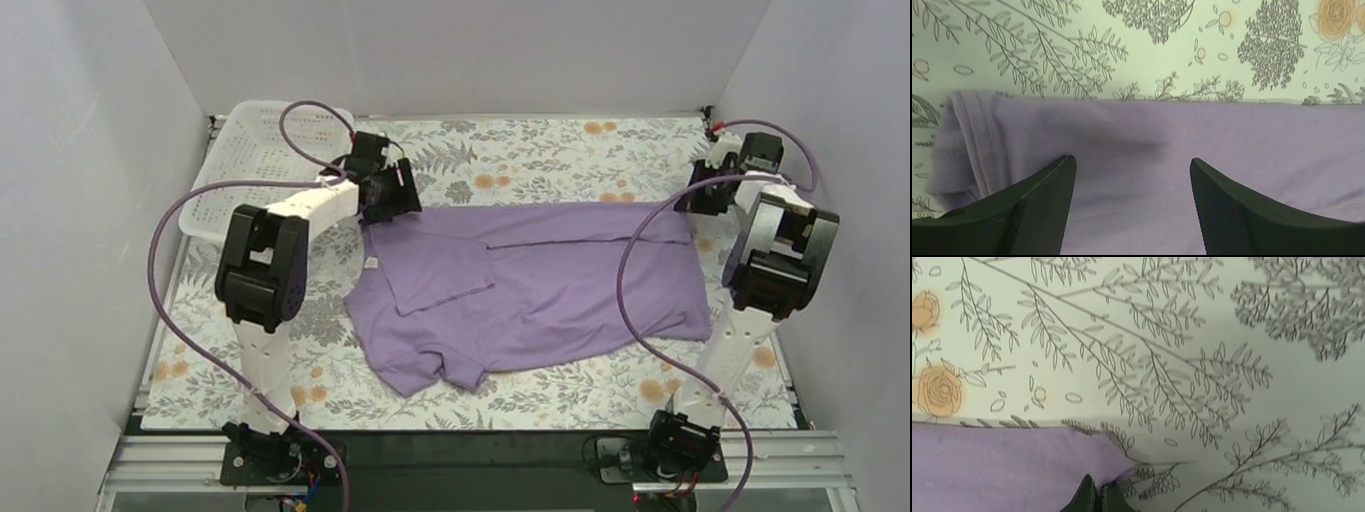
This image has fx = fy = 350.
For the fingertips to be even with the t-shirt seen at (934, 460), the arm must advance 25 millimeters.
